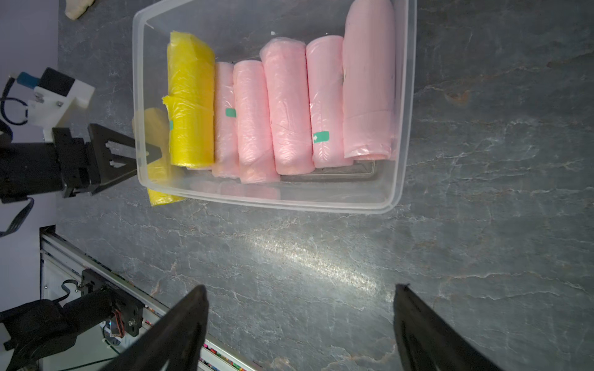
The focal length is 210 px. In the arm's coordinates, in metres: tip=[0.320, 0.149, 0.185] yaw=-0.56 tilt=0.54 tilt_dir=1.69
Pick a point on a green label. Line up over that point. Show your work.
Green label: at (322, 135)
Where the gripper would land: (348, 217)
Error right in the image ≈ -0.022 m
Error up in the image ≈ 0.089 m
Image right, in the arm's axes = (cos(yaw), sin(yaw)) = (cos(-0.56), sin(-0.56)) = (0.847, -0.531)
Image up, in the arm's axes = (-sin(yaw), cos(yaw)) = (0.531, 0.847)
Move = error right · image right + error up · image up = -0.022 · (0.847, -0.531) + 0.089 · (0.531, 0.847) = (0.029, 0.087) m
New position = tip + move = (0.320, 0.149) + (0.029, 0.087) = (0.349, 0.236) m
Distance to move = √(0.029² + 0.087²) = 0.092 m
Lined up before moving (within 0.02 m)? 0.092 ≥ 0.02, so no
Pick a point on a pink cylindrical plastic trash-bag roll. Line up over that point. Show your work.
Pink cylindrical plastic trash-bag roll: at (324, 49)
Where the gripper would land: (348, 217)
Error right in the image ≈ -0.022 m
Error up in the image ≈ 0.170 m
Image right, in the arm's axes = (cos(yaw), sin(yaw)) = (cos(-0.56), sin(-0.56)) = (0.847, -0.531)
Image up, in the arm's axes = (-sin(yaw), cos(yaw)) = (0.531, 0.847)
Move = error right · image right + error up · image up = -0.022 · (0.847, -0.531) + 0.170 · (0.531, 0.847) = (0.072, 0.156) m
New position = tip + move = (0.320, 0.149) + (0.072, 0.156) = (0.392, 0.305) m
Distance to move = √(0.072² + 0.156²) = 0.172 m
Lined up before moving (within 0.02 m)? 0.172 ≥ 0.02, so no
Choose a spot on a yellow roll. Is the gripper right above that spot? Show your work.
Yellow roll: at (188, 102)
Where the gripper would land: (348, 217)
Error right in the image ≈ -0.163 m
Error up in the image ≈ 0.123 m
Image right, in the arm's axes = (cos(yaw), sin(yaw)) = (cos(-0.56), sin(-0.56)) = (0.847, -0.531)
Image up, in the arm's axes = (-sin(yaw), cos(yaw)) = (0.531, 0.847)
Move = error right · image right + error up · image up = -0.163 · (0.847, -0.531) + 0.123 · (0.531, 0.847) = (-0.073, 0.191) m
New position = tip + move = (0.320, 0.149) + (-0.073, 0.191) = (0.247, 0.340) m
Distance to move = √((-0.073)² + 0.191²) = 0.204 m
Lined up (within 0.02 m)? 0.204 ≥ 0.02, so no
